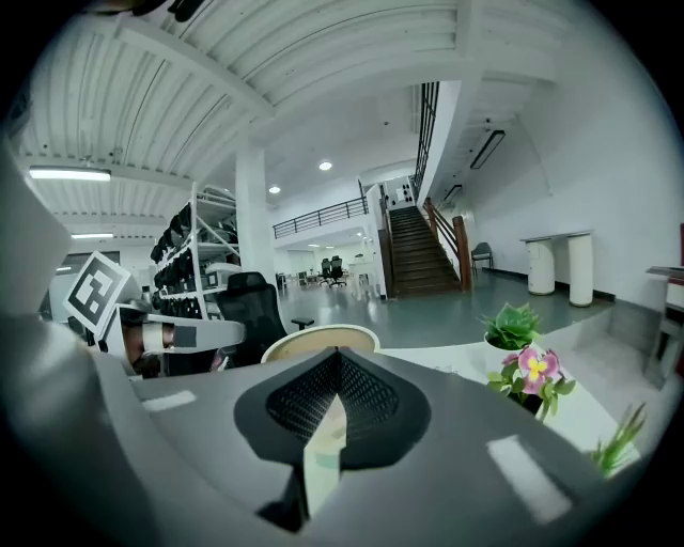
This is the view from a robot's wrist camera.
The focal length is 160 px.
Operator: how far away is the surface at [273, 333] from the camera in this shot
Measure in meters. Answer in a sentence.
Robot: The camera sees the surface at [273, 333] at a depth of 1.251 m.
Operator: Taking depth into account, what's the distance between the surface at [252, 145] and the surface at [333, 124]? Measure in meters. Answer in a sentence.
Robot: The straight-line distance between the surface at [252, 145] and the surface at [333, 124] is 3.192 m.
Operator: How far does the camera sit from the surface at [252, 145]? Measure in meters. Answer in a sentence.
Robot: In camera coordinates, the surface at [252, 145] has a depth of 1.391 m.
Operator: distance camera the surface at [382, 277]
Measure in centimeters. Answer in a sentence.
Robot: From where the picture was taken, the surface at [382, 277] is about 281.6 cm away.
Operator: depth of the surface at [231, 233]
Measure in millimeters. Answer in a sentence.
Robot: The surface at [231, 233] has a depth from the camera of 1452 mm.
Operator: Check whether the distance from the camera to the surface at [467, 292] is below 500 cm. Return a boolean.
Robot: True
